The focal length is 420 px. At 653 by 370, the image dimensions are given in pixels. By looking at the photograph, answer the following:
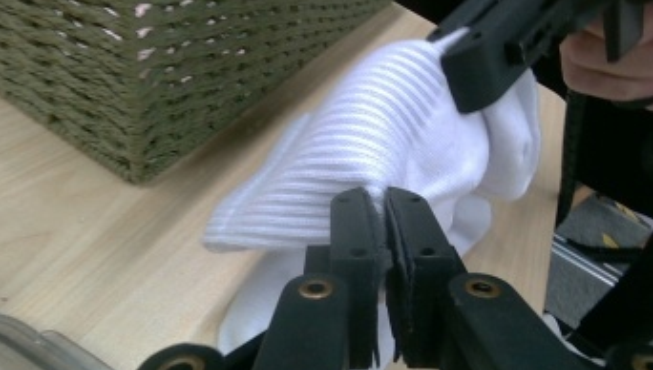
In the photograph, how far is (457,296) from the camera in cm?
6.8

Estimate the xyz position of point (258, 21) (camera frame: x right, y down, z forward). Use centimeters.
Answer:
(-3.8, -9.1, 23.4)

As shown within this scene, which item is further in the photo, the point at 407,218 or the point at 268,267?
the point at 268,267

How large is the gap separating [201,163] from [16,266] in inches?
3.92

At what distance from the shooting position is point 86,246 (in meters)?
0.190

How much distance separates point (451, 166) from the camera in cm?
13.9

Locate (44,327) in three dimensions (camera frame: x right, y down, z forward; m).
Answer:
(-0.111, 0.056, 0.164)

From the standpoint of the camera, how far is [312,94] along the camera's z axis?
0.314 m

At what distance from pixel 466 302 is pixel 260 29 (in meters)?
0.215

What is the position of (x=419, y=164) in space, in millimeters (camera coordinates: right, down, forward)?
(30, -6, 134)

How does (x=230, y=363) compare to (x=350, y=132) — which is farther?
(x=350, y=132)

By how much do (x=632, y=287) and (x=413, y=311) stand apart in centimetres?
46.4

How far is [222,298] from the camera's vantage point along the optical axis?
193mm

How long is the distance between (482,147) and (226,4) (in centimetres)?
13.7

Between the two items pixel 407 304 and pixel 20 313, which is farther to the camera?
pixel 20 313

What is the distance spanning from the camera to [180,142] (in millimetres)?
227

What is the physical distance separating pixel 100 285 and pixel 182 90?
9.7cm

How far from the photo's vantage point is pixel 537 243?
282 mm

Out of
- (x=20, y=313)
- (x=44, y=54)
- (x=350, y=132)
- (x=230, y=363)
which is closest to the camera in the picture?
(x=230, y=363)

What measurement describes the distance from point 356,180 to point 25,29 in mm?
169

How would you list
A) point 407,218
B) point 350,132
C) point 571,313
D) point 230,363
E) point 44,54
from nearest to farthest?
point 230,363, point 407,218, point 350,132, point 44,54, point 571,313

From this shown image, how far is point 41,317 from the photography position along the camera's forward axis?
16.6 cm

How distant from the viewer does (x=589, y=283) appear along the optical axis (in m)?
1.237
